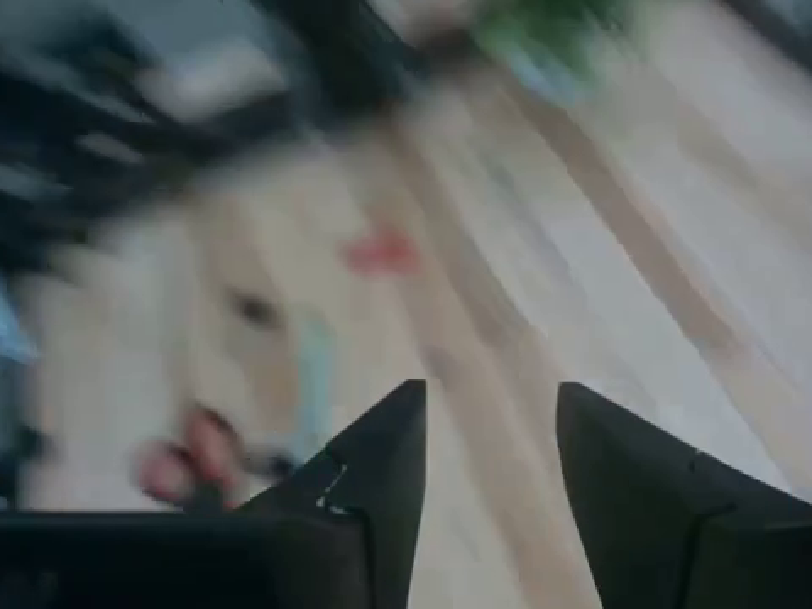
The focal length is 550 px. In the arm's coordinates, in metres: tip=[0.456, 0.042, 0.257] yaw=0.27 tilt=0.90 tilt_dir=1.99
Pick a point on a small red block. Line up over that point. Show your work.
Small red block: at (381, 254)
Spot straight below the gripper: (534, 551)
Gap right in the picture: about -0.110 m
Gap up in the picture: about 0.233 m
Picture right, in the arm's axes = (cos(yaw), sin(yaw)) = (cos(0.27), sin(0.27)) = (0.964, 0.267)
Picture up, in the arm's axes = (-sin(yaw), cos(yaw)) = (-0.267, 0.964)
Move = gap right * picture right + gap up * picture up = -0.110 * (0.964, 0.267) + 0.233 * (-0.267, 0.964) = (-0.168, 0.195) m
New position = tip + move = (0.456, 0.042) + (-0.168, 0.195) = (0.288, 0.237) m
Distance to move = sqrt((-0.168)^2 + 0.195^2) = 0.257 m
Lined up already (within 0.02 m)? 0.257 >= 0.02, so no
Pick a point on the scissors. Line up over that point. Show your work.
Scissors: at (190, 455)
Spot straight below the gripper: (534, 551)
Gap right in the picture: about -0.248 m
Gap up in the picture: about 0.069 m
Picture right, in the arm's axes = (cos(yaw), sin(yaw)) = (cos(0.27), sin(0.27)) = (0.964, 0.267)
Picture up, in the arm's axes = (-sin(yaw), cos(yaw)) = (-0.267, 0.964)
Move = gap right * picture right + gap up * picture up = -0.248 * (0.964, 0.267) + 0.069 * (-0.267, 0.964) = (-0.257, 0.000) m
New position = tip + move = (0.456, 0.042) + (-0.257, 0.000) = (0.199, 0.042) m
Distance to move = sqrt((-0.257)^2 + 0.000^2) = 0.257 m
Lined up already (within 0.02 m)? 0.257 >= 0.02, so no
